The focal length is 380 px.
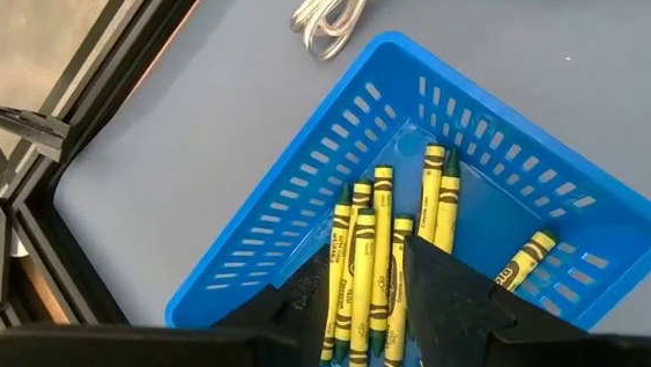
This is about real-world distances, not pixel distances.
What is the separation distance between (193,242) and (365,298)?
0.111 m

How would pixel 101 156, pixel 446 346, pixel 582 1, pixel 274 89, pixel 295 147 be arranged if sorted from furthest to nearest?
pixel 101 156 > pixel 274 89 > pixel 582 1 > pixel 295 147 > pixel 446 346

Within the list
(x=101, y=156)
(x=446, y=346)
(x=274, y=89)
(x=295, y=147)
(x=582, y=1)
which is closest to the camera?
(x=446, y=346)

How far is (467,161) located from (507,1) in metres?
0.078

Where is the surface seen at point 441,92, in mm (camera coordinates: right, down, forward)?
(42, -33, 137)

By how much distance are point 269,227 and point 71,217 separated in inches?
6.96

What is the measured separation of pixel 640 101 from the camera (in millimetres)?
157

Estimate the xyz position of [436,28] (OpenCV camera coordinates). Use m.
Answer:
(0.055, -0.077, 0.187)

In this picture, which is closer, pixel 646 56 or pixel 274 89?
pixel 646 56

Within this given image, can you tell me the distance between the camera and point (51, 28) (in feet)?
4.748

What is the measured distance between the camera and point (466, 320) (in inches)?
2.58

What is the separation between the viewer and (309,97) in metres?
0.206

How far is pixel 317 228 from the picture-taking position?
0.647ft

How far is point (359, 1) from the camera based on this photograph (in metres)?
0.187

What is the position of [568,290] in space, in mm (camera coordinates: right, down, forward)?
(82, 36, 126)

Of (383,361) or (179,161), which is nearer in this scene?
(383,361)

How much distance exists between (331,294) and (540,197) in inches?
4.01

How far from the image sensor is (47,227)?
0.831 ft

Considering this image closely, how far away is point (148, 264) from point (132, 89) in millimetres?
116

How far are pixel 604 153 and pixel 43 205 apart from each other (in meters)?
0.335

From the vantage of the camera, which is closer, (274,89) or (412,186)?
(412,186)

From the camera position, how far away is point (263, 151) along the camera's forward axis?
0.700 feet

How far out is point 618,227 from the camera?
0.118m
